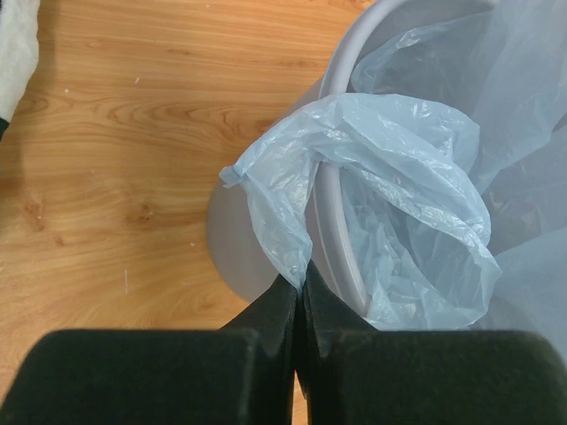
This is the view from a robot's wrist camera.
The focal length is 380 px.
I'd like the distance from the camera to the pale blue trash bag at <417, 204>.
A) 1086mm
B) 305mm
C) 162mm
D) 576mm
C

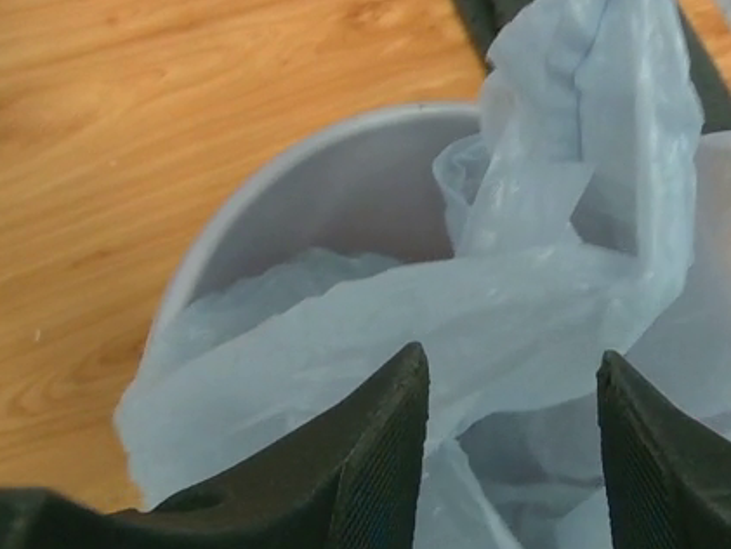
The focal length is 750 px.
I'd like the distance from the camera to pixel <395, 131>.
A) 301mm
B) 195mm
A

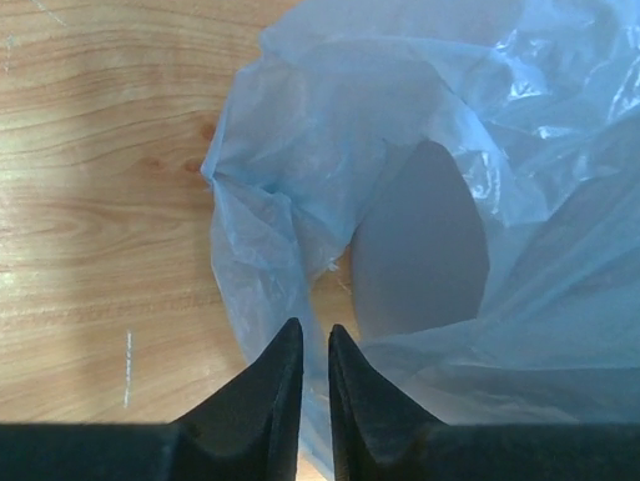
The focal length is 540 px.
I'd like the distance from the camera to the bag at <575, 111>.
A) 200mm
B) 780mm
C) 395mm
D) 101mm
A

